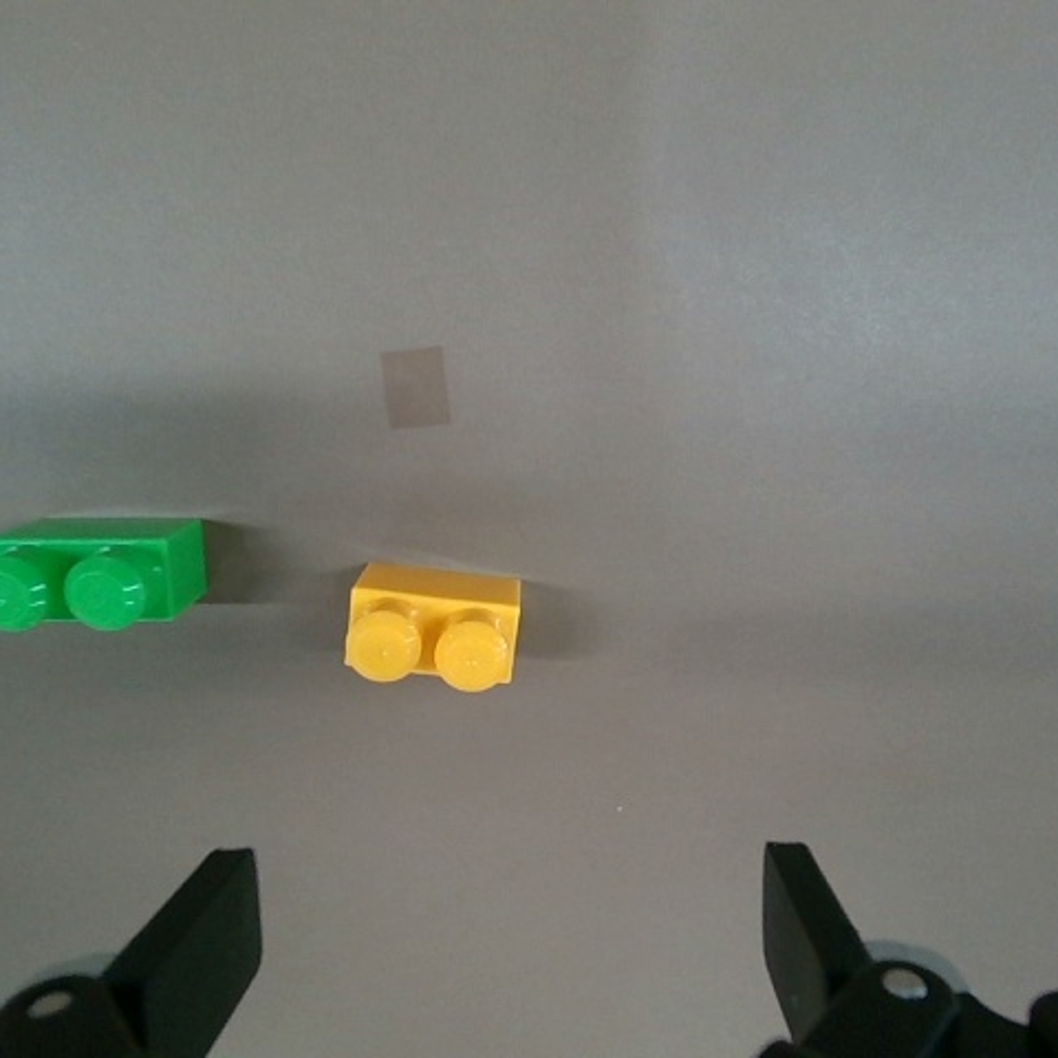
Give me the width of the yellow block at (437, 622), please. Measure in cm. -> The yellow block at (437, 622) is approximately 4.1 centimetres in width.
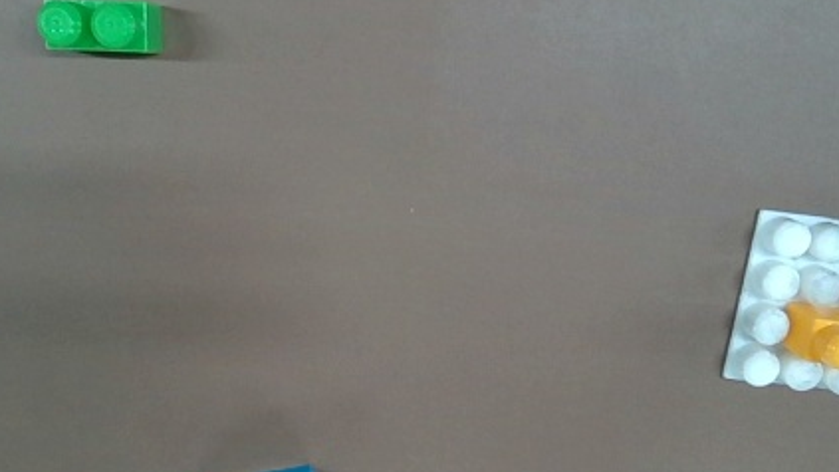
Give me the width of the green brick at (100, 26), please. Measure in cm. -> The green brick at (100, 26) is approximately 3.0 centimetres in width.
